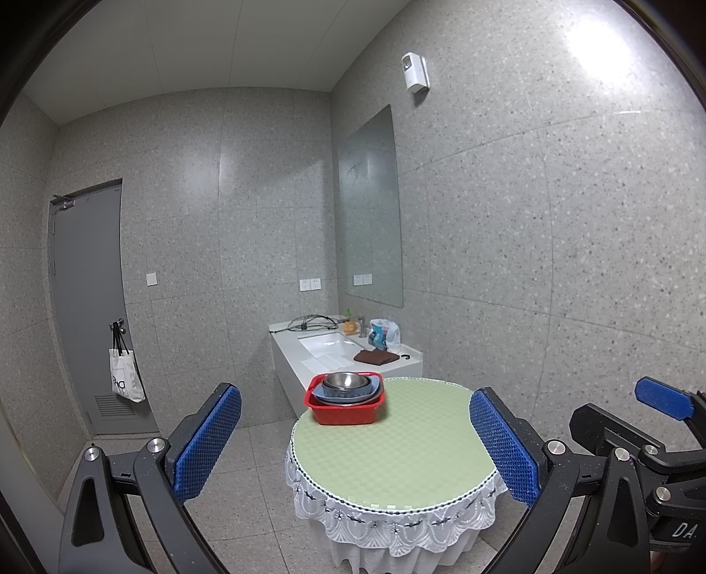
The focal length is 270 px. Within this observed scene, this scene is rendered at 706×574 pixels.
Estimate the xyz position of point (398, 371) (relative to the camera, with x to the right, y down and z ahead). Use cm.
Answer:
(22.6, 31.2, 128.6)

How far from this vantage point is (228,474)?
4.836ft

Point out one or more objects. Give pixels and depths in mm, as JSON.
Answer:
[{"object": "metal bowl", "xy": [345, 382], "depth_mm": 770}, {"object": "red basin", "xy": [347, 414], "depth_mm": 691}]

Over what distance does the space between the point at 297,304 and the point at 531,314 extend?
69.66 inches

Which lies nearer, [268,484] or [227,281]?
[268,484]

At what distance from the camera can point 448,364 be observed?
1.16 m

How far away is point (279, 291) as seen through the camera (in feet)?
6.91

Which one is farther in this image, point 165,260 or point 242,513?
point 165,260

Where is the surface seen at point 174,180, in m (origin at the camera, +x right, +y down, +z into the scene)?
(-1.386, -0.983, 1.610)

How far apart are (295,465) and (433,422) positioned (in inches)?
15.20

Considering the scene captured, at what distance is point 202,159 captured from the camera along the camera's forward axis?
167.8 cm

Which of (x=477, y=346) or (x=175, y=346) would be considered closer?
(x=477, y=346)

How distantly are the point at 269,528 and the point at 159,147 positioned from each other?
276.1 centimetres

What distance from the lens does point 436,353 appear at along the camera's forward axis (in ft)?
4.03

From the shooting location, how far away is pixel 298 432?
2.219ft

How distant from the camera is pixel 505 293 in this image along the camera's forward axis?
82.9 centimetres

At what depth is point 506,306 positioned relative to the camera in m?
0.83

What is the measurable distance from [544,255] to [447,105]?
744mm
